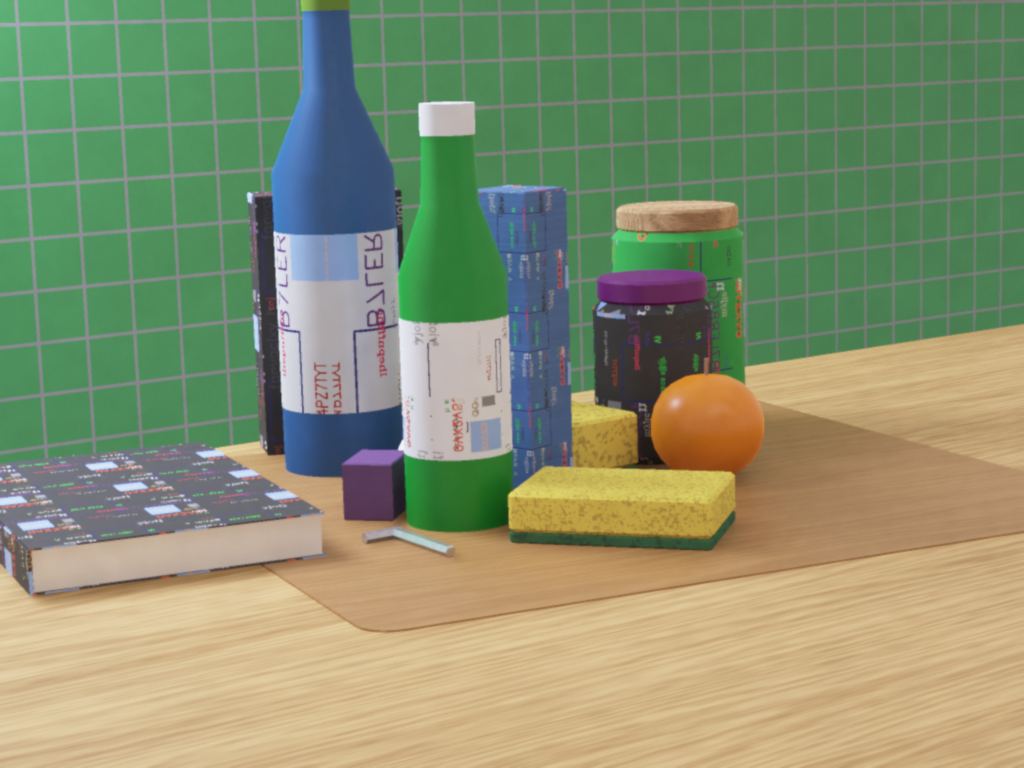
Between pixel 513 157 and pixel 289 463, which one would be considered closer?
pixel 289 463

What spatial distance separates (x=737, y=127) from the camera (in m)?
2.122

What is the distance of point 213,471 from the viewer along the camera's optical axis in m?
1.213

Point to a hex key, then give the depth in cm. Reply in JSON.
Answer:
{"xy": [409, 539], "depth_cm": 112.1}

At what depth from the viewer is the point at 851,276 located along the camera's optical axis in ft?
7.349

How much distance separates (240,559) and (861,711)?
1.241 ft

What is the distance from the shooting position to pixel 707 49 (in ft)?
6.849

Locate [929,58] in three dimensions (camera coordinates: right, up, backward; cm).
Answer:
(44.9, 35.0, -227.0)

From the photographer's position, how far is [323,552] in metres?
1.108

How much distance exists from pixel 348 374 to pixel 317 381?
0.78 inches

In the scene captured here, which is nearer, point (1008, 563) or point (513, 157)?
point (1008, 563)

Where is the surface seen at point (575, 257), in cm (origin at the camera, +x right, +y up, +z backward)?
(6.1, 12.1, -202.2)

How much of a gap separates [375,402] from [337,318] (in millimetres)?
58

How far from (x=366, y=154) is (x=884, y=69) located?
1.084 m

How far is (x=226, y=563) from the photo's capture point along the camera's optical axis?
1.084 metres

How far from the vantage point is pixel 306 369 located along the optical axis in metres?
1.295

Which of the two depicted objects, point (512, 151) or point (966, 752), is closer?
point (966, 752)

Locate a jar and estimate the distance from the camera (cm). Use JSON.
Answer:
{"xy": [648, 341], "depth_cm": 129.2}

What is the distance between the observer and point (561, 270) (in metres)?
1.207
